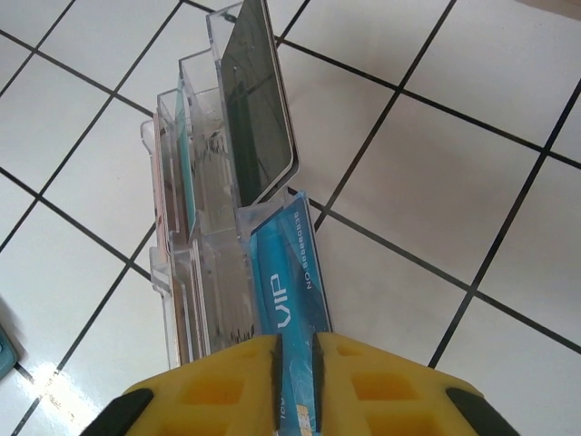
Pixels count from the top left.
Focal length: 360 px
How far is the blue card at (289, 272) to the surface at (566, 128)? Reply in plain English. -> Close to 211 mm.
